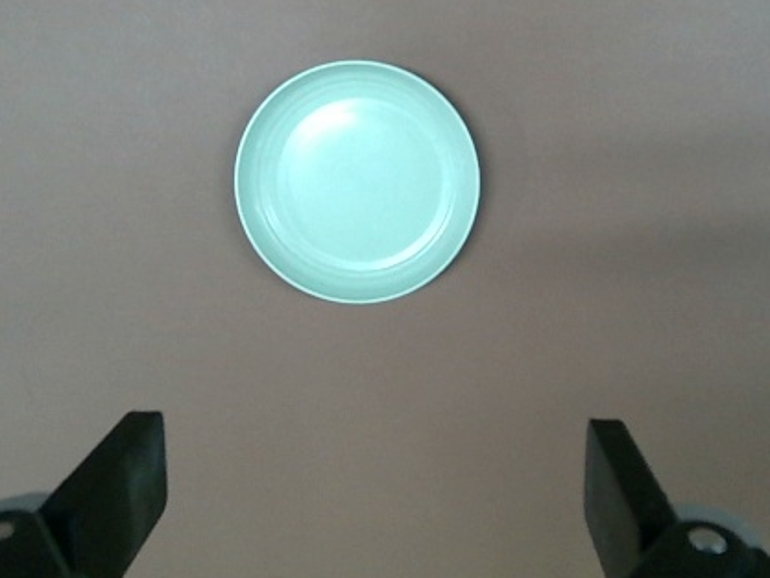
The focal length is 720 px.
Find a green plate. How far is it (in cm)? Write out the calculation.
Position in the image: (357, 181)
Endpoints: (233, 182), (481, 182)
Apparent size = 481 − 233 = 248 px
Real size ≈ 20.1 cm
Depth = focal length × real size / apparent size = 720 × 20.1 / 248 = 58.4 cm
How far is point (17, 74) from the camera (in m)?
0.594
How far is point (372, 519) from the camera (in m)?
0.644
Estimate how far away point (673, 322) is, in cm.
62.0
